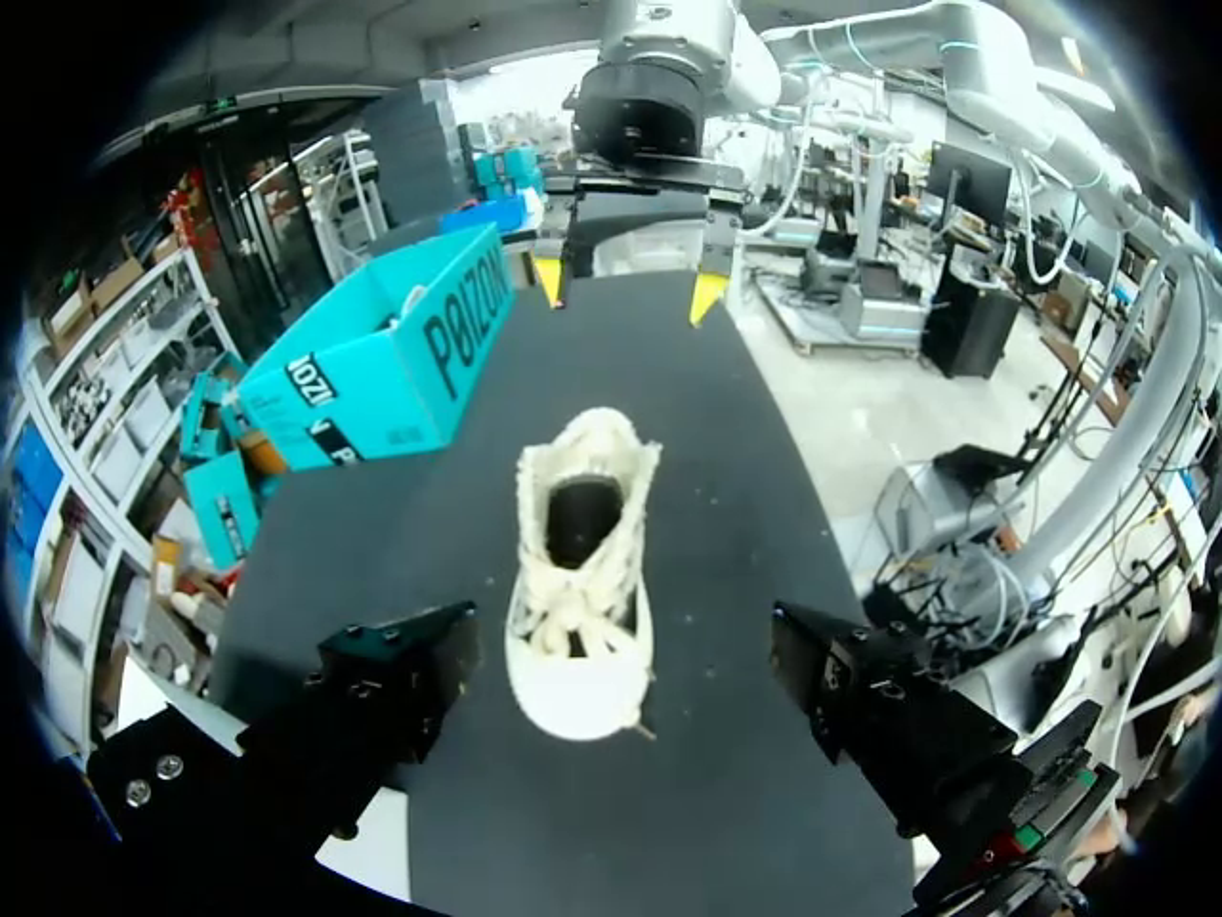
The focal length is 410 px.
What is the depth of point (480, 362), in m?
0.525
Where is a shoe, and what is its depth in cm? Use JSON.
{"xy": [579, 625], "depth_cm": 21.2}
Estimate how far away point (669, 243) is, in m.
1.283
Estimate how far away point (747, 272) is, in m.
2.351
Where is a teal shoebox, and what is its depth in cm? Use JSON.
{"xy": [371, 377], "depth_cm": 34.3}
